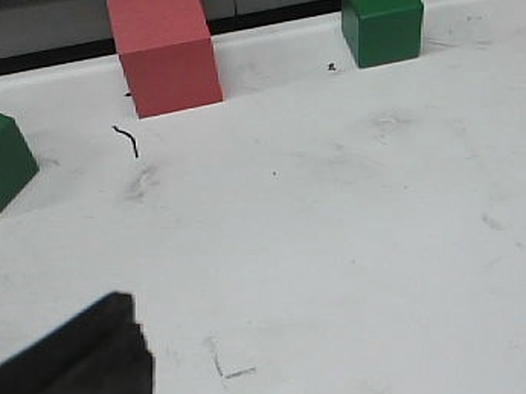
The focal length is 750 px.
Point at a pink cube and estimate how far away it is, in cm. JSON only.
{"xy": [162, 35], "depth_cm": 47.8}
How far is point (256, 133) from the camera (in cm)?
50.9
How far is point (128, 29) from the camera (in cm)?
48.1
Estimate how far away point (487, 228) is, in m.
0.46
